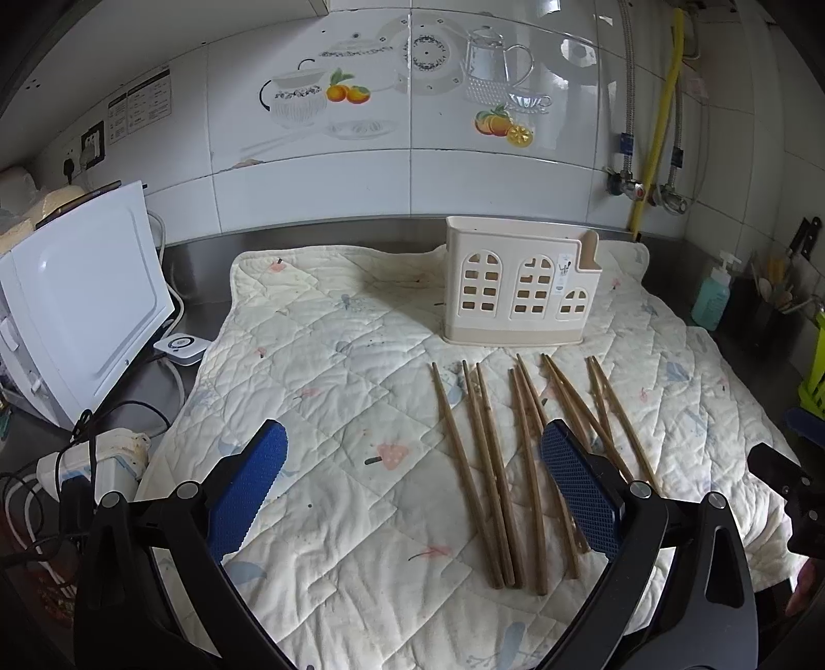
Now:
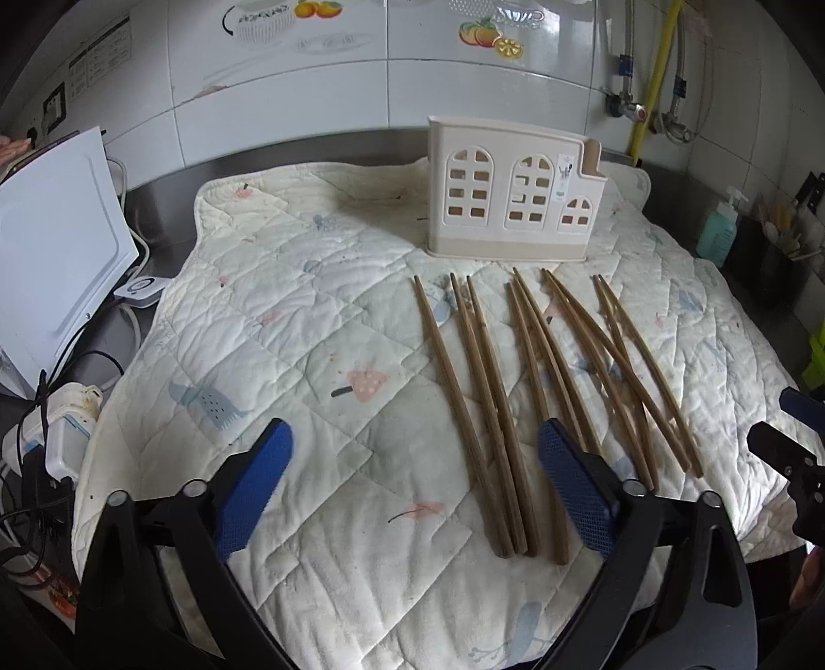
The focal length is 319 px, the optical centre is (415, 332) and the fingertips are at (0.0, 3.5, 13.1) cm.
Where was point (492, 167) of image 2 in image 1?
[500, 268]
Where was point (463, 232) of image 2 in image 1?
[475, 322]
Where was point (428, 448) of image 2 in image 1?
[440, 506]
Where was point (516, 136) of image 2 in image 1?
[522, 240]
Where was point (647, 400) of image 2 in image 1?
[623, 468]
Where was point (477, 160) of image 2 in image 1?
[488, 262]
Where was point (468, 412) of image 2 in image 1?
[473, 479]
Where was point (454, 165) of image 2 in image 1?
[468, 266]
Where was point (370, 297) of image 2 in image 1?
[395, 380]
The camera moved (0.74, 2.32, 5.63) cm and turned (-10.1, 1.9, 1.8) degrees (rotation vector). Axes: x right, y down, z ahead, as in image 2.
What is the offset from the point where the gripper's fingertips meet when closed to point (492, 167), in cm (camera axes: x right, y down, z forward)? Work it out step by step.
In image 1: (500, 268)
Lens distortion: too large to triangulate
Estimated depth ≈ 25.8 cm
Right of the camera ≈ 7.0 cm
Down from the camera ≈ -15.2 cm
Offset = (right, down, depth) − fingertips = (7.0, -15.2, 25.8) − (0.0, 3.5, 13.1) = (7.0, -18.7, 12.7) cm
Would the fingertips close on that exact spot? no
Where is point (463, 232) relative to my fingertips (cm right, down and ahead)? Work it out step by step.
In image 1: (475, 322)
Lens distortion: too large to triangulate
Estimated depth ≈ 31.0 cm
Right of the camera ≈ 4.9 cm
Down from the camera ≈ -10.3 cm
Offset = (right, down, depth) − fingertips = (4.9, -10.3, 31.0) − (0.0, 3.5, 13.1) = (4.9, -13.8, 17.9) cm
Would the fingertips close on that exact spot? no
